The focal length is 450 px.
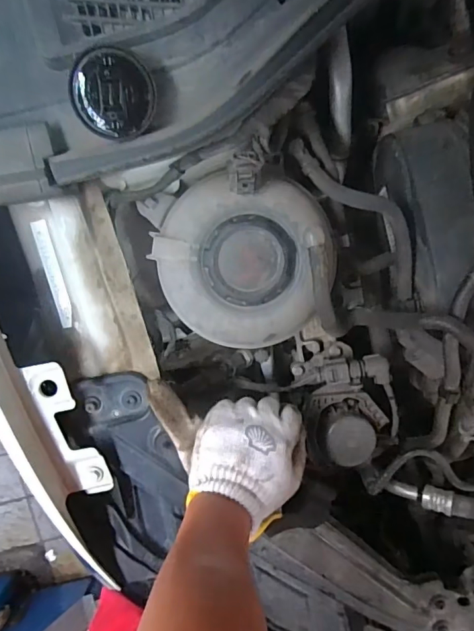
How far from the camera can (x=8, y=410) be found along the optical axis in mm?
415

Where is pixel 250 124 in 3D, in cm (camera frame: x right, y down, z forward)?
(1.1, -15.6, 36.8)

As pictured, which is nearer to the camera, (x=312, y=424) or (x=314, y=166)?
(x=314, y=166)

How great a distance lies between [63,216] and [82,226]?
0.071 feet

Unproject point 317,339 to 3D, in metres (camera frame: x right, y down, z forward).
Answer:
(0.097, 0.029, 0.541)

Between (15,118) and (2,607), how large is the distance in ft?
5.131

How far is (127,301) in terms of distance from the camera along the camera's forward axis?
448 millimetres

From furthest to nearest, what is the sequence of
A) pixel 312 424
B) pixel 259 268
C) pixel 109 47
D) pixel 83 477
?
pixel 312 424
pixel 83 477
pixel 259 268
pixel 109 47

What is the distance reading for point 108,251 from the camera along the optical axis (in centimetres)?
42.5

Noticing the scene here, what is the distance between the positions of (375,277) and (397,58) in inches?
11.19

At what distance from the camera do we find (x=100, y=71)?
32.0 centimetres

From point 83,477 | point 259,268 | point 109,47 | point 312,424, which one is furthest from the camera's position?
point 312,424

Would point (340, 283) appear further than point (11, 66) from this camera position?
Yes

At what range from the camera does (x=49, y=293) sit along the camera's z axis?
0.452m

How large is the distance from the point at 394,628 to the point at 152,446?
0.372 m

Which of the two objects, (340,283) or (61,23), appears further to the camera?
(340,283)

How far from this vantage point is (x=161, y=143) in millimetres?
347

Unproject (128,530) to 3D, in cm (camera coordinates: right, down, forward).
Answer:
(-12.2, 24.1, 50.5)

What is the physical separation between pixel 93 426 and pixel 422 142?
0.462m

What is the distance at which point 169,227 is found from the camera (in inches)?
16.81

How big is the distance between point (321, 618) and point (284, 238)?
460mm

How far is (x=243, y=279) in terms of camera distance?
0.408m

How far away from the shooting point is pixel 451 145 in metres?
0.473
